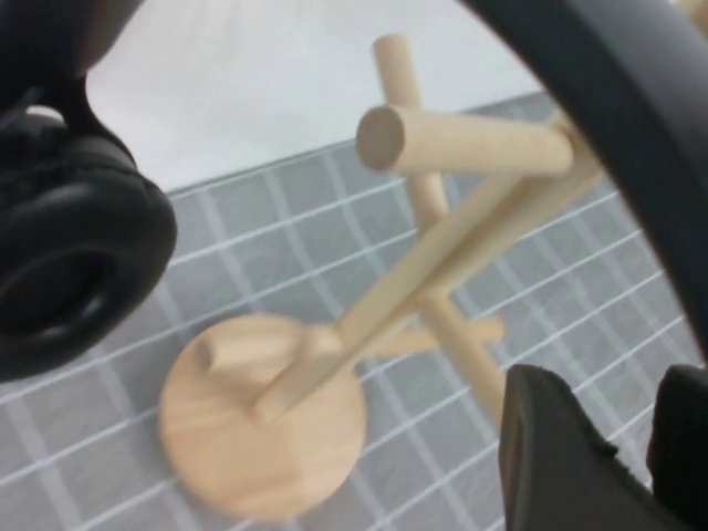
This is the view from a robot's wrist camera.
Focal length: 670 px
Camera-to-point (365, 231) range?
About 0.469 metres
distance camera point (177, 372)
About 0.362 metres
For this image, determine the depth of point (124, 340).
About 0.376 metres
